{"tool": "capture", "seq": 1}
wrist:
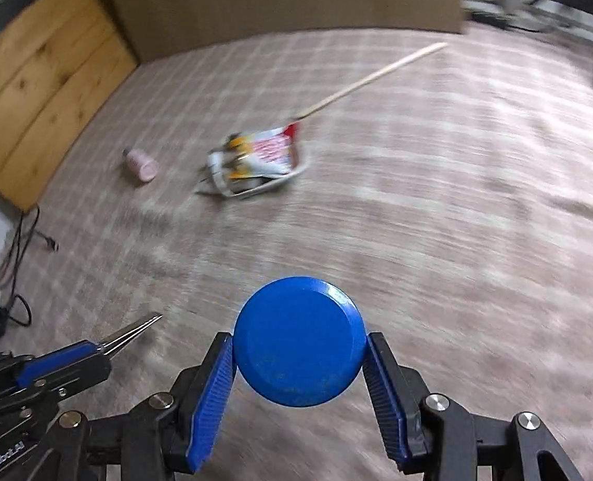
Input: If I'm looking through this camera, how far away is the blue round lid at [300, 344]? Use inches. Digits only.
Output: 4.2
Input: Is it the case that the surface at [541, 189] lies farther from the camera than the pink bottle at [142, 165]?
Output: Nope
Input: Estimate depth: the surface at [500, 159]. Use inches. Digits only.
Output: 7.5
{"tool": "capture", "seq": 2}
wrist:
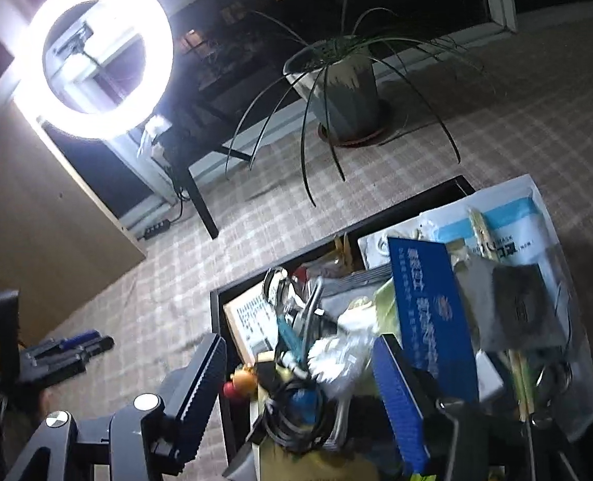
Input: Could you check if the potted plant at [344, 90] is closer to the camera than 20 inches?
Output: Yep
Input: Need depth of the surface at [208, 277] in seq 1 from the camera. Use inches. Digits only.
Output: 8.6
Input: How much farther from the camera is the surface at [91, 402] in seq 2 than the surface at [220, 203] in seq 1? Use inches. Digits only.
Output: 6.9
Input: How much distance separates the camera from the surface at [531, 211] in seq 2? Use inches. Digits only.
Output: 9.0
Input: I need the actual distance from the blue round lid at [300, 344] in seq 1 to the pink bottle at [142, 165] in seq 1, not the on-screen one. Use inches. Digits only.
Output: 10.4
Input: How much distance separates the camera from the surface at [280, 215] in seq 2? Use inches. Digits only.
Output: 18.5
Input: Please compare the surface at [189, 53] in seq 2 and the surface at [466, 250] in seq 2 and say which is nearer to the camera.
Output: surface at [466, 250] in seq 2
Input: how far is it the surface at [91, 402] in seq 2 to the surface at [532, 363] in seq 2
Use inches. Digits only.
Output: 24.3
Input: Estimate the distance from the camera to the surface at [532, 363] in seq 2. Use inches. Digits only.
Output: 6.3
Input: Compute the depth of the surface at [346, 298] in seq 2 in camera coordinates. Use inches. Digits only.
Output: 10.1
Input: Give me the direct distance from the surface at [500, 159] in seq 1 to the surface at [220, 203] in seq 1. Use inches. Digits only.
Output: 8.5
